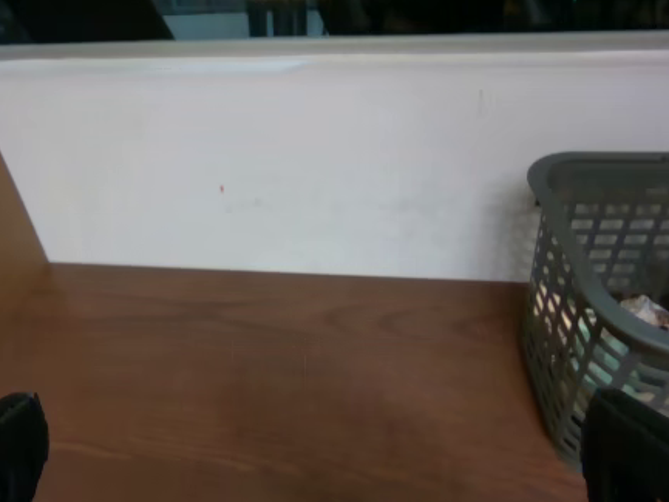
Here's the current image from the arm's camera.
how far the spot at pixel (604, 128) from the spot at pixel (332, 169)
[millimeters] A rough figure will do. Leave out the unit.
355
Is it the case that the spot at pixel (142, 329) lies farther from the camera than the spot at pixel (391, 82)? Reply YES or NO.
YES.
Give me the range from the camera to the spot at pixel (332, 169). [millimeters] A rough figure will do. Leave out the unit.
735
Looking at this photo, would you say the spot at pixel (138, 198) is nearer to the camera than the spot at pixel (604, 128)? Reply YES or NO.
NO.
